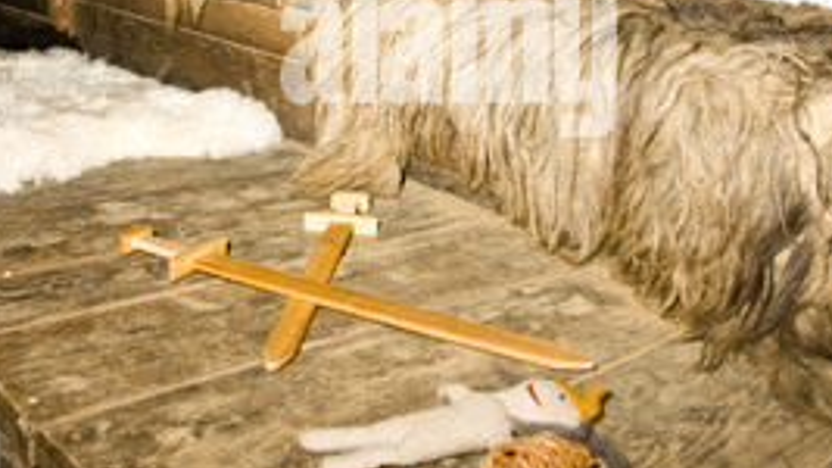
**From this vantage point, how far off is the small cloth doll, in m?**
0.971 meters.

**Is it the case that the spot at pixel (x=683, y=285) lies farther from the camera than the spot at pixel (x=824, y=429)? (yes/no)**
Yes.

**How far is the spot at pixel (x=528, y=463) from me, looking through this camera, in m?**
0.907 meters.

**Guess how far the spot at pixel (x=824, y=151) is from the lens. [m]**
1.224 meters.

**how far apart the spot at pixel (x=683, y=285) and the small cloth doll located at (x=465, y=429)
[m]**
0.412 meters.

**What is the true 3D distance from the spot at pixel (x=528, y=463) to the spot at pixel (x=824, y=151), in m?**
0.524 meters.

